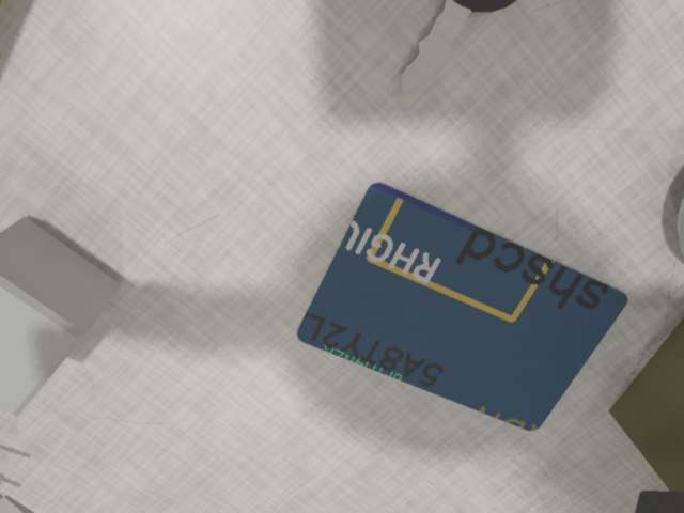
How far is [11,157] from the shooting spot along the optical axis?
15.7 cm

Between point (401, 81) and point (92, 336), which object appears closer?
point (401, 81)

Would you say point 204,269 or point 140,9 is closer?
point 140,9

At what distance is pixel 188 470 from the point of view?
0.197 m

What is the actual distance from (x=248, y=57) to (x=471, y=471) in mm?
149

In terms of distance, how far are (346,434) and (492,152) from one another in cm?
10.0

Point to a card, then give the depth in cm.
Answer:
(457,310), 17.9 cm

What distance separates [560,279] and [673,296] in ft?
0.118

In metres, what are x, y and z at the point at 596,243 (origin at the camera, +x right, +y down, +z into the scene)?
(0.073, -0.004, 0.174)

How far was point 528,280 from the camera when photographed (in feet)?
0.578

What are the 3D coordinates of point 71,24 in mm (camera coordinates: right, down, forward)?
(-67, -58, 146)

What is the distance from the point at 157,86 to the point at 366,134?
5.5 centimetres

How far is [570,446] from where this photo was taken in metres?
0.200

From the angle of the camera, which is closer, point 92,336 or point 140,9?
point 140,9

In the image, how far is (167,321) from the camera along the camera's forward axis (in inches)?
6.95

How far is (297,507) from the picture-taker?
0.204 m

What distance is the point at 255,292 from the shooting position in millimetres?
174

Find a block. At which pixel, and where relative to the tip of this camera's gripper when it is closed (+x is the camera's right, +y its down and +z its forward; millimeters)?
(12, 314), offset (-67, -24, 49)

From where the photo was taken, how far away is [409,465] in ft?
0.656
